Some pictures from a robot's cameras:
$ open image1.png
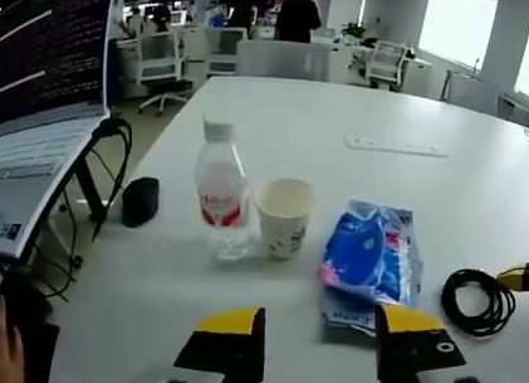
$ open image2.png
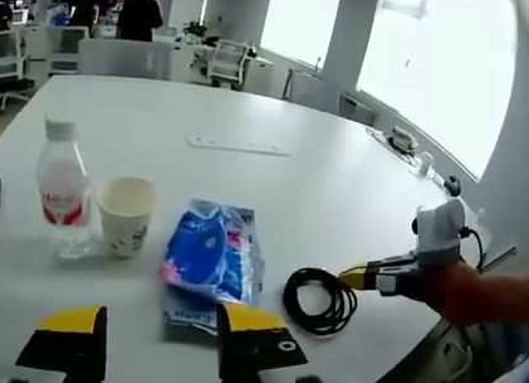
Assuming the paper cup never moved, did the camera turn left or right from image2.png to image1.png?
left

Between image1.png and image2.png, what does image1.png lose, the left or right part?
right

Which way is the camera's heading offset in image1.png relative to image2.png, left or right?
left

